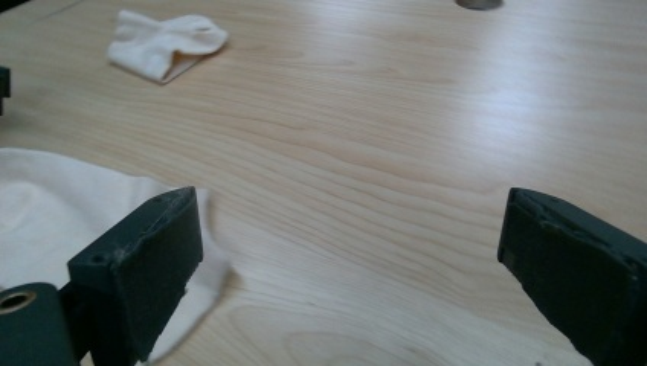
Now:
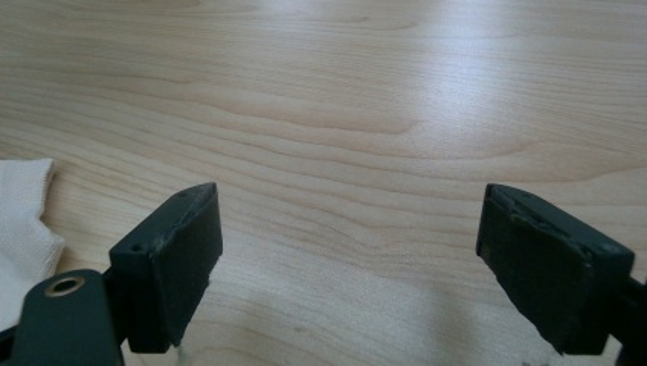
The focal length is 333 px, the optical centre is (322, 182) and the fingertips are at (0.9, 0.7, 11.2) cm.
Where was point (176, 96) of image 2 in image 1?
[293, 141]
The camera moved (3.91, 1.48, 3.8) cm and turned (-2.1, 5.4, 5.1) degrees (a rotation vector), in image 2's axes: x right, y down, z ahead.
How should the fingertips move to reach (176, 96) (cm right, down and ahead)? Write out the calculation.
Match in image 1: (293, 141)
Lens distortion: small
With the camera's turn undone = (293, 141) rotated by (2.1, -5.4, -5.1) degrees = (257, 132)
Shift in x = 257 - 176 = 81 px
Pixels from centre = 257 - 322 = -65 px
Depth = (focal length * move right - pixels from centre * move ahead) / shift = (333 * 3.91 - (-65) * 3.8) / 81 = (1302.03 - (-247)) / 81 = 1549.03 / 81 = 19.1 cm
Right of the camera = (x - centre x) * depth / focal length = (176 - 322) * 19.1 / 333 = -8.4 cm
Down from the camera = (y - centre y) * depth / focal length = (96 - 182) * 19.1 / 333 = -4.9 cm
Offset = (right, down, depth) - fingertips = (-8.4, -4.9, 19.1) - (0.9, 0.7, 11.2) = (-9.3, -5.6, 7.9) cm
Between the fingers? no
